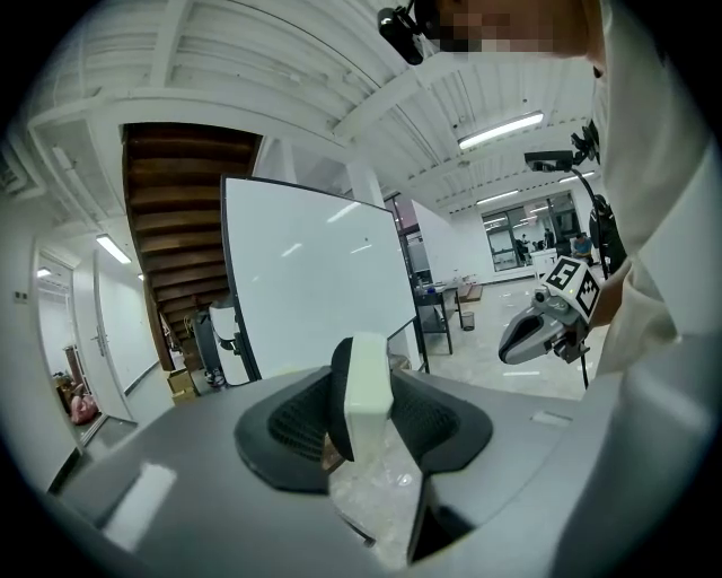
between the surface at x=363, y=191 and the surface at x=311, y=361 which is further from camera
surface at x=363, y=191
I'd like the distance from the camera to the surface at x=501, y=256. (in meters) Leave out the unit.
4.01
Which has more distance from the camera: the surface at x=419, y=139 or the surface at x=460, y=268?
surface at x=460, y=268
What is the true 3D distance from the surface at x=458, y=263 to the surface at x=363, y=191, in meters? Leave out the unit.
4.00
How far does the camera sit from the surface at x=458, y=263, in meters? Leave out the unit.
4.54
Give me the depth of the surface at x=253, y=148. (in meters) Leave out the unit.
1.20
